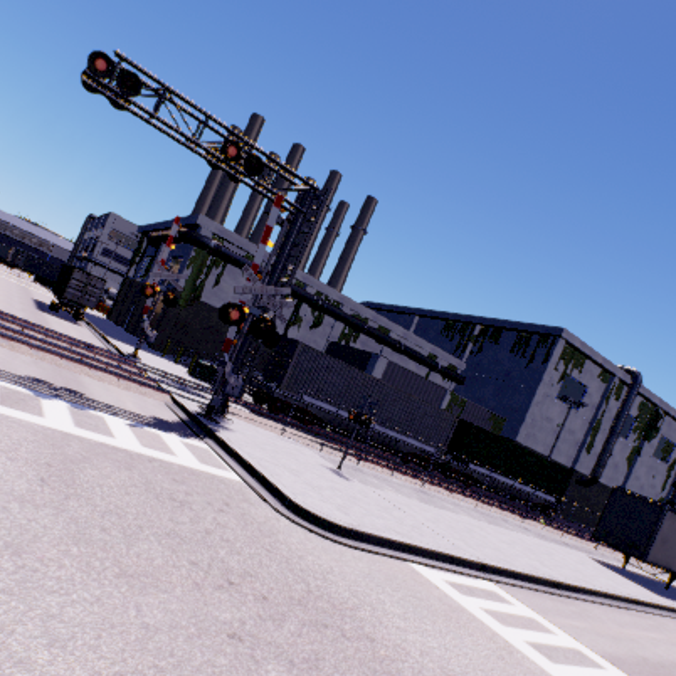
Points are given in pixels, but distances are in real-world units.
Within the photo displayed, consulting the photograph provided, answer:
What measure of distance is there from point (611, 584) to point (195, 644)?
19.4 m

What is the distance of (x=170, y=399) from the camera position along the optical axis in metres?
19.0

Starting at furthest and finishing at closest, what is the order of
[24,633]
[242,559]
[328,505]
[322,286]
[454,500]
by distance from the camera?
[322,286] → [454,500] → [328,505] → [242,559] → [24,633]

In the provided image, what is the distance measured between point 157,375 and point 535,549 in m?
17.1

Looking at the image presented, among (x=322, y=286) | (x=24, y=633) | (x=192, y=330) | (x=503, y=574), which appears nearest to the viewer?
(x=24, y=633)

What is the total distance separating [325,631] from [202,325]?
38187 millimetres

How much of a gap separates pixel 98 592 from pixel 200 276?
127 feet

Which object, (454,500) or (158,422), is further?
(454,500)

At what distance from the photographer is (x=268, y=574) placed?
7.14 meters

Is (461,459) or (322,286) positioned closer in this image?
(461,459)

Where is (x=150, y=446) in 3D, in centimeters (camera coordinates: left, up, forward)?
(413, -243, 1148)

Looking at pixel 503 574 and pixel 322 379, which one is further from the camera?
pixel 322 379

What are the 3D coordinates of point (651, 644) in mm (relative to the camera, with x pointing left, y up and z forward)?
(-7920, -7814, 13178)

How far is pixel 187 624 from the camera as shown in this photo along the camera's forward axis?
499 centimetres

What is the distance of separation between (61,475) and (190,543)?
2.24 metres

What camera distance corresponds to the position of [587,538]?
35.3m

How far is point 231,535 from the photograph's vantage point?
804 centimetres

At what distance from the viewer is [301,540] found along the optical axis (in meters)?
9.35

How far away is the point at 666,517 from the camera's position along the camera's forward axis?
80.3 ft

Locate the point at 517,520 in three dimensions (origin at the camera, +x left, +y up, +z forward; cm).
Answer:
(-1000, -1037, 2964)

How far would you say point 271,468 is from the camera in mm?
13473

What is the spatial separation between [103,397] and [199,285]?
2815 centimetres

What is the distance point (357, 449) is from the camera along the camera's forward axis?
88.7 feet
